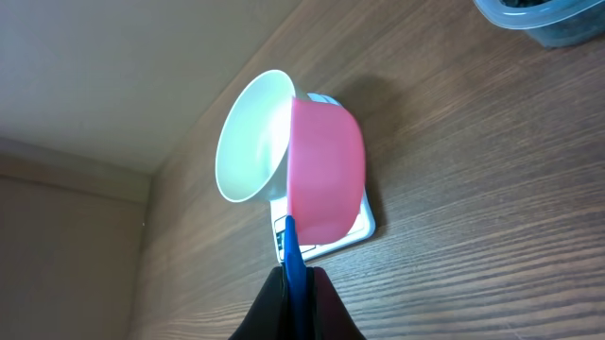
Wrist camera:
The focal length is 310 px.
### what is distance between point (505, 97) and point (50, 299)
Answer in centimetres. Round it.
102

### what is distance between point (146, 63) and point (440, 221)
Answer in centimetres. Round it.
66

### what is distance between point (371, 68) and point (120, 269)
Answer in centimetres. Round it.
90

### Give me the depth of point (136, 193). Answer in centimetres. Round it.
100

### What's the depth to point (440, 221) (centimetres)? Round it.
28

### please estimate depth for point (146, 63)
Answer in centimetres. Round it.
67

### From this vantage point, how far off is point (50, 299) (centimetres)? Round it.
76

